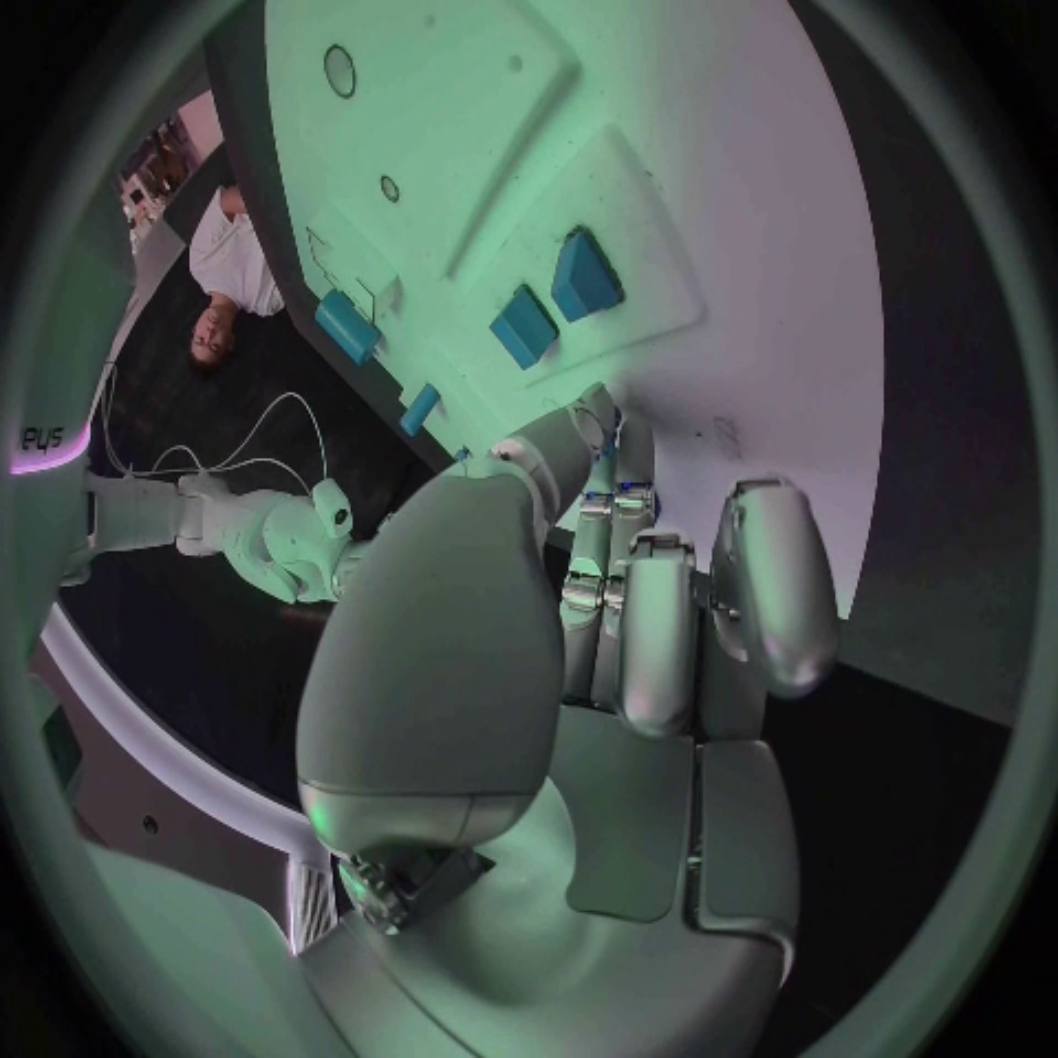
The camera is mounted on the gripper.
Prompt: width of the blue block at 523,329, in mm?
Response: About 20mm.

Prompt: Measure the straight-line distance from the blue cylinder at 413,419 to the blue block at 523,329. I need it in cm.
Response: It's about 15.4cm.

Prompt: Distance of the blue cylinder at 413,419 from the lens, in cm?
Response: 22.9cm, roughly.

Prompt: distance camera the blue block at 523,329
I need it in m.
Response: About 0.107m.

